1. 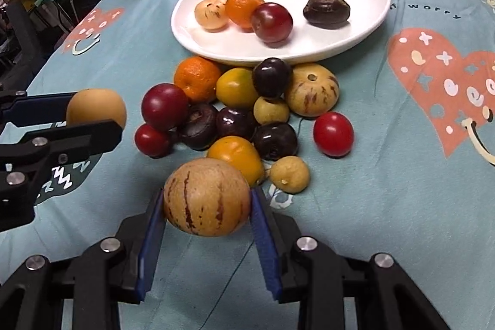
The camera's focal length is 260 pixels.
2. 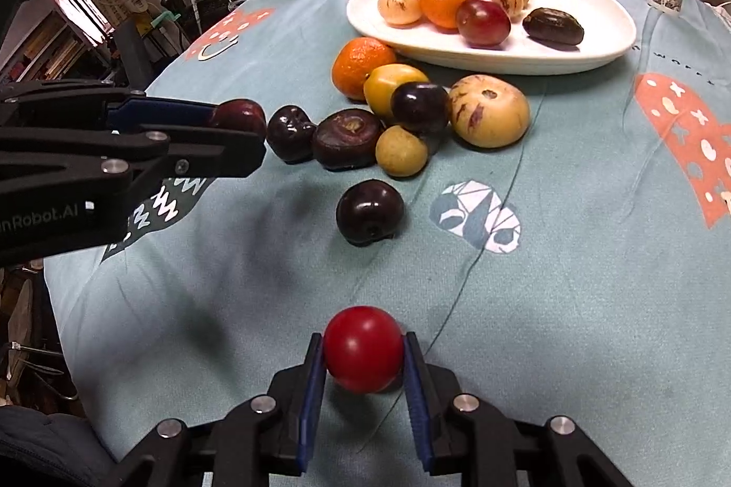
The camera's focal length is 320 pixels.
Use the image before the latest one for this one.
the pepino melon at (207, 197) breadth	1.5 in
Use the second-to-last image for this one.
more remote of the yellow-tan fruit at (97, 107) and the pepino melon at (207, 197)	the yellow-tan fruit
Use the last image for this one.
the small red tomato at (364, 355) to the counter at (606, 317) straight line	4.2 in
